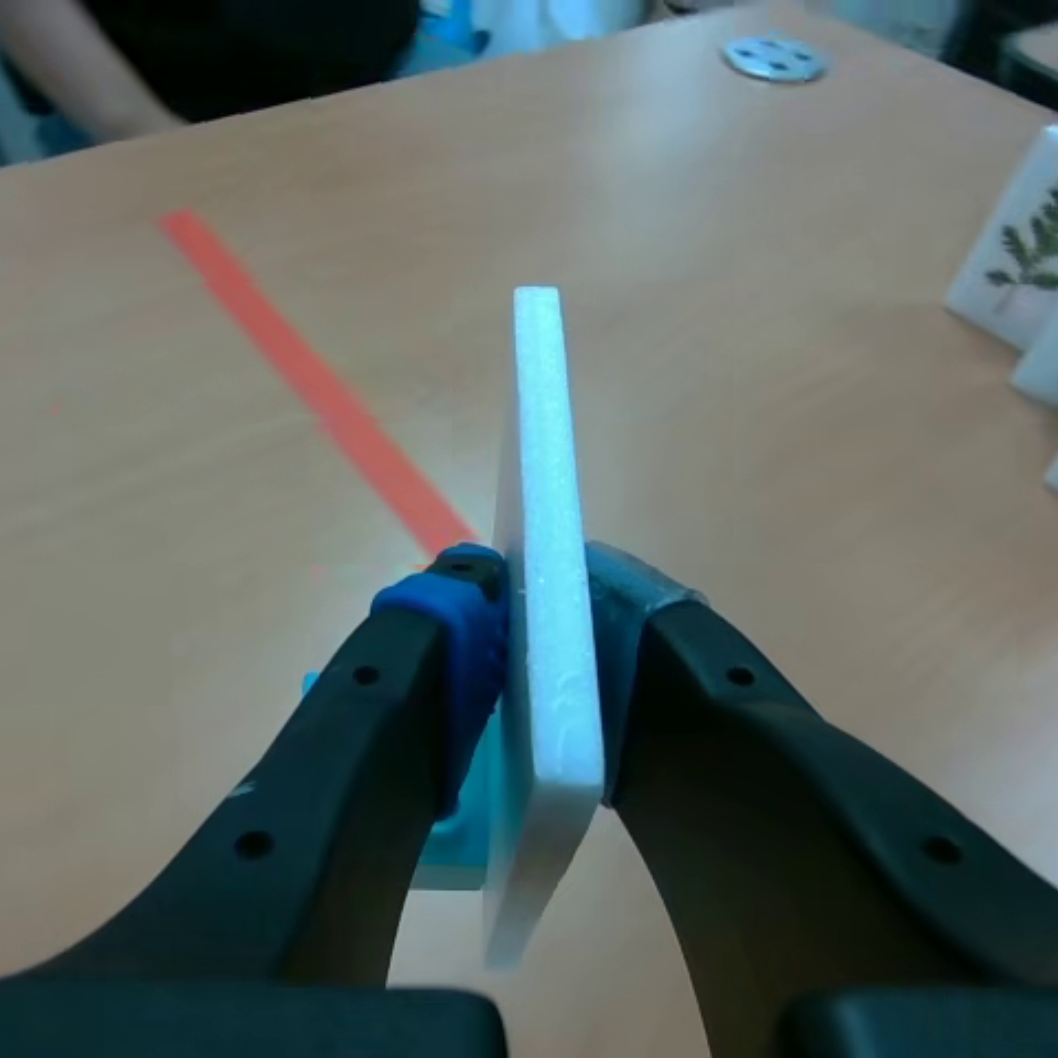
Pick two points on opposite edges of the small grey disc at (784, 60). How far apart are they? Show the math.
True size ≈ 7.3 cm
Opposite edges: (723, 50), (825, 67)
Size in pixels = √((825 − 723)² + (67 − 50)²) = 103 px
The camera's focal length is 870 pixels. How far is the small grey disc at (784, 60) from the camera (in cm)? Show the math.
Depth = focal length × true size / size in pixels = 870 × 7.3 / 103 = 61.7 cm
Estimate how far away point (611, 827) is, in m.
0.254
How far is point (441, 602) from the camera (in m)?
0.093
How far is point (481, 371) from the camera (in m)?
0.385
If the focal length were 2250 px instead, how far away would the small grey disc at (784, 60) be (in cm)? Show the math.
Depth = focal length × true size / size in pixels = 2250 × 7.3 / 103 = 159.5 cm
